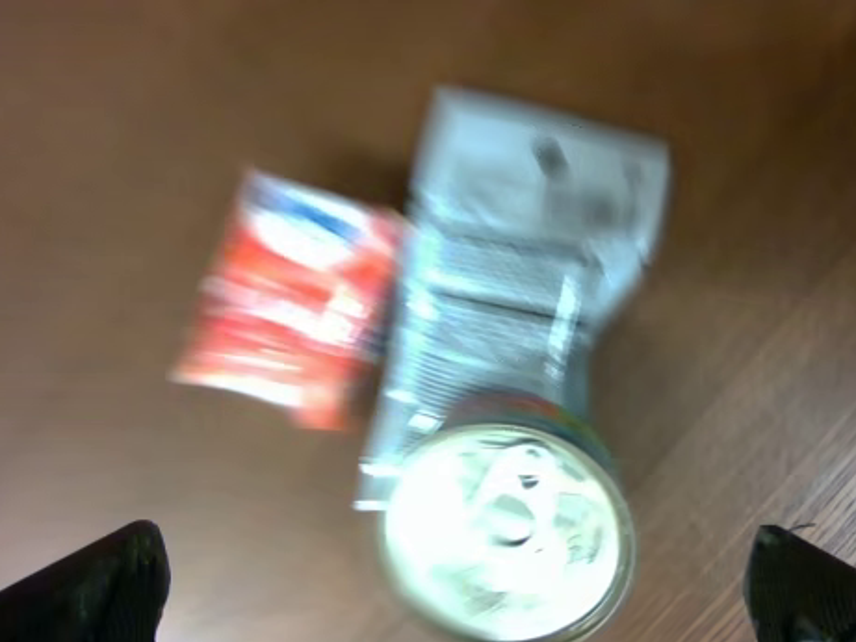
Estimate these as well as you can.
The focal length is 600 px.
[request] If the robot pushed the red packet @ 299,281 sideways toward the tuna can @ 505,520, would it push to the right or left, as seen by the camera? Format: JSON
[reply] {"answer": "right"}
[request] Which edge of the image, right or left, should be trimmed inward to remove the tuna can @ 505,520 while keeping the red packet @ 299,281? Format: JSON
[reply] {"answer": "right"}
